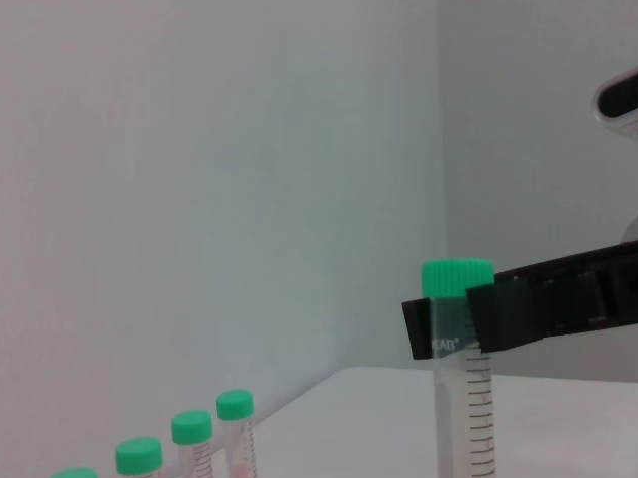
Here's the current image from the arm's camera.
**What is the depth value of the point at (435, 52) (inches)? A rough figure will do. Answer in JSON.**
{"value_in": 47}

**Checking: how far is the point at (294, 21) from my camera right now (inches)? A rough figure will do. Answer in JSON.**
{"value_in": 29}

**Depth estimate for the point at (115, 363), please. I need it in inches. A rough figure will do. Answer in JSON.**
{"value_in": 19}

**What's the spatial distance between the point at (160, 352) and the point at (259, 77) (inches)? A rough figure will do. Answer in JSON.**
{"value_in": 13}

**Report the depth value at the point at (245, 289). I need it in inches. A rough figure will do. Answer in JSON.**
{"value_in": 25}

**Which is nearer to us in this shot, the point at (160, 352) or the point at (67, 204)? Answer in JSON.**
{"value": "point at (67, 204)"}

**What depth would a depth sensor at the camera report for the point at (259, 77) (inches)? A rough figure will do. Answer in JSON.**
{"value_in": 27}

